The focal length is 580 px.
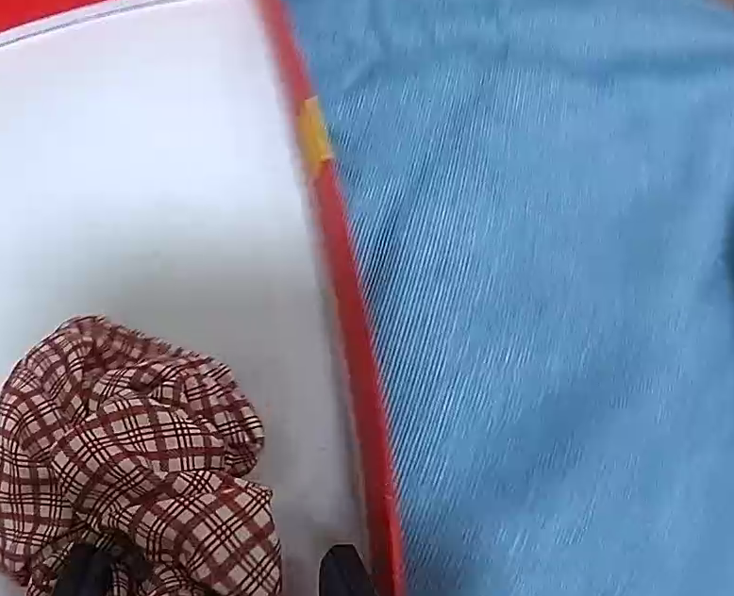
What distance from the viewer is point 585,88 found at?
227 mm

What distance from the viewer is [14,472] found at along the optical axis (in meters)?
0.104

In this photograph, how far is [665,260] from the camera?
183 millimetres

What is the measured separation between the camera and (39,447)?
106 millimetres

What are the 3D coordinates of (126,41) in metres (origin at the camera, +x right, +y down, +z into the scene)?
(-0.092, -0.113, 0.214)

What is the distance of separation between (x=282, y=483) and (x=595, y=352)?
99mm

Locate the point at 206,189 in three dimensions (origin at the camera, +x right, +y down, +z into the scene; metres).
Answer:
(-0.049, -0.035, 0.176)

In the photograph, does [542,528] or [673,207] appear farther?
[673,207]

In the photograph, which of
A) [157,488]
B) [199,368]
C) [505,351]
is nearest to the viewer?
[157,488]

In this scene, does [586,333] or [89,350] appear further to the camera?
[586,333]

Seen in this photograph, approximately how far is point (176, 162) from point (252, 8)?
9.6 cm

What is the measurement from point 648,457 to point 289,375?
0.106m

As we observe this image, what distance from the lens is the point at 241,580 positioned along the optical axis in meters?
0.091

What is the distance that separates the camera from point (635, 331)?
16.9 cm

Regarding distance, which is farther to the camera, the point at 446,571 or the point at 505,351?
the point at 505,351

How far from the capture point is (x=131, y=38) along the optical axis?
215 mm

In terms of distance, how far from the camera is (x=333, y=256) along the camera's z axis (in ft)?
0.540

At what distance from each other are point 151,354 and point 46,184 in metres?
0.091

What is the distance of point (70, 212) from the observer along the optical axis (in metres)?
0.168

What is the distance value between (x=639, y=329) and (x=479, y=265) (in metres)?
0.055

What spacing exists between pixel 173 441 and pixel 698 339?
0.537 ft

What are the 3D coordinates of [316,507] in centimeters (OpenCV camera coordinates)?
(-1.1, 5.0, 13.4)

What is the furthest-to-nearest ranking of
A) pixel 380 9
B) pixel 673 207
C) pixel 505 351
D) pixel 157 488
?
pixel 380 9 → pixel 673 207 → pixel 505 351 → pixel 157 488
